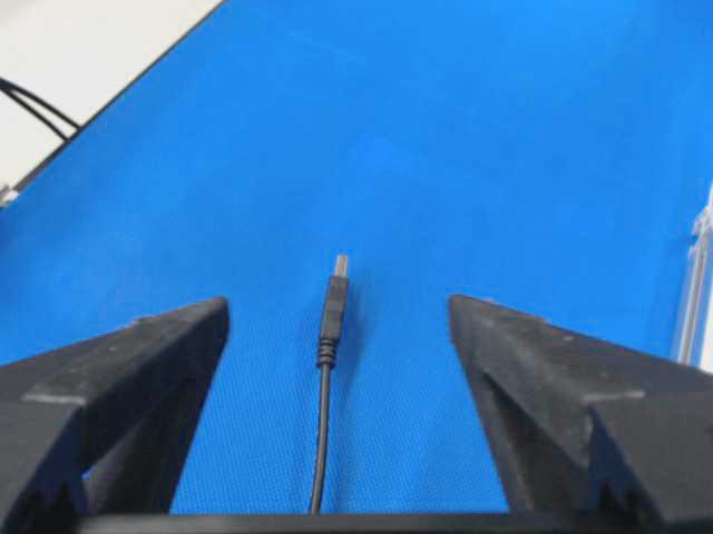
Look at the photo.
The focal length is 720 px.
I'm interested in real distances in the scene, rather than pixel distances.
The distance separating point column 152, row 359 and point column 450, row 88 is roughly 28 centimeters.
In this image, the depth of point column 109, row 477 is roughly 12 centimeters.
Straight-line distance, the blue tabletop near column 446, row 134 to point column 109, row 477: 26 centimeters.
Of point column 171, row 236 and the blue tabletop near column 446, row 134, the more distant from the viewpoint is the blue tabletop near column 446, row 134.
